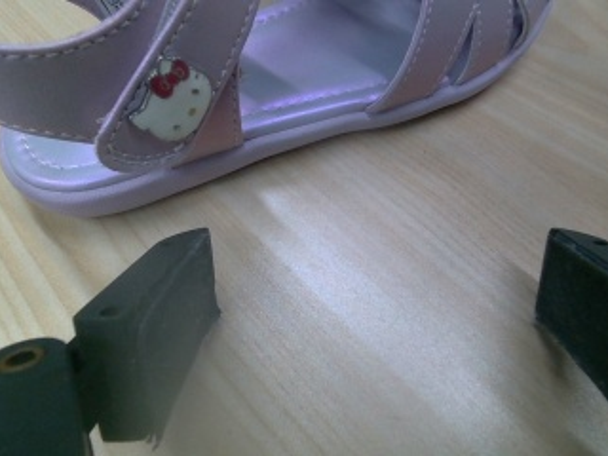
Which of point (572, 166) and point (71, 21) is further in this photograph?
point (71, 21)

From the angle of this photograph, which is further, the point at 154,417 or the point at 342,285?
the point at 342,285

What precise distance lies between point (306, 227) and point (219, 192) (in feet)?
0.092

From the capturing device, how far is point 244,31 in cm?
8.4

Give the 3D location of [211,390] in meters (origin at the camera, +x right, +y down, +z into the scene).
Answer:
(-0.021, 0.037, 0.096)

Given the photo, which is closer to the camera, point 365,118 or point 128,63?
point 128,63

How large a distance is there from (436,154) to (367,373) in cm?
6.7

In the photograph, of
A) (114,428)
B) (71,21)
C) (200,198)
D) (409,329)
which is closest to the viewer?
(114,428)

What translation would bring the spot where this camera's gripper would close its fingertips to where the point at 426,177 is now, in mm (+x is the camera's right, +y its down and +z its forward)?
(17, -21, 7)

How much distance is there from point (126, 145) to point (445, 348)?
82 mm

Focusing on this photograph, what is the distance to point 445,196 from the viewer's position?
115mm

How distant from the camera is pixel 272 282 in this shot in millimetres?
108

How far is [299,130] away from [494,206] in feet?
0.193

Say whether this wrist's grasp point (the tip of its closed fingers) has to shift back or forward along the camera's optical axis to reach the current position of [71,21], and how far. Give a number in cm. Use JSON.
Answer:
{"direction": "forward", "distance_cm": 5.7}

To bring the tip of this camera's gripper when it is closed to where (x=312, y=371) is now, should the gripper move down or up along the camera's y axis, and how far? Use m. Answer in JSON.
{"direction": "down", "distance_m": 0.027}

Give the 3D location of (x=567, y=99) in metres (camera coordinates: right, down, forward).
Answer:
(0.087, -0.042, 0.128)

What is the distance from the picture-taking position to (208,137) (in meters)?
0.101

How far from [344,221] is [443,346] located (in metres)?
0.042

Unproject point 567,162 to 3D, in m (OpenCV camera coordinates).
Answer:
(0.079, -0.020, 0.117)

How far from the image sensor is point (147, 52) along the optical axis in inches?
3.02

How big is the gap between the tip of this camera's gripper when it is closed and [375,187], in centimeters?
2.0

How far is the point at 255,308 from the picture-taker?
4.11 inches

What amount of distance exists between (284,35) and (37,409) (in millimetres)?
121

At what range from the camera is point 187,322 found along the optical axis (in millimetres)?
79

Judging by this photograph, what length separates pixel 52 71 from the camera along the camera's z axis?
7.2 cm

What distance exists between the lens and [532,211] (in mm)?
110

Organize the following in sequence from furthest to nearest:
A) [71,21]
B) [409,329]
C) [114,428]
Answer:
1. [71,21]
2. [409,329]
3. [114,428]
